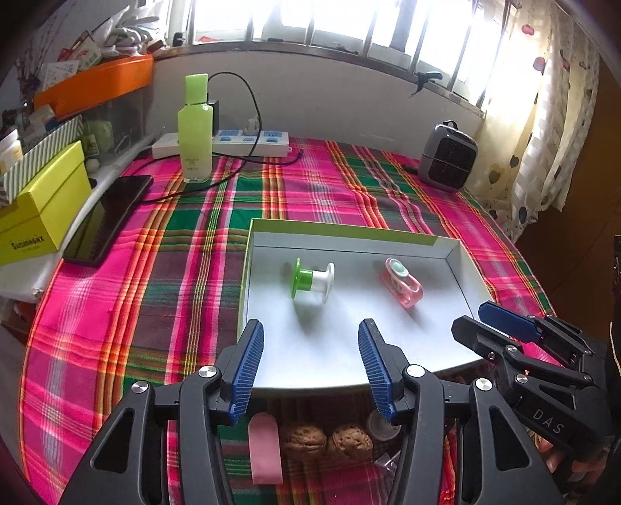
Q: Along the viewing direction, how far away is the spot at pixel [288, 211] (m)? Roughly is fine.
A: 0.28m.
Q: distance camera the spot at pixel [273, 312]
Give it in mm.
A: 191mm.
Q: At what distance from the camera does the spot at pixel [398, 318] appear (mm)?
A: 207mm.
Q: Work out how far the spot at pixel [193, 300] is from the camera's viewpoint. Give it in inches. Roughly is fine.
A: 7in.
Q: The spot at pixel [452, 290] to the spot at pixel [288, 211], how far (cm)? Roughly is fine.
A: 22cm.
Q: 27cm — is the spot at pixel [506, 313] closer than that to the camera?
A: Yep.
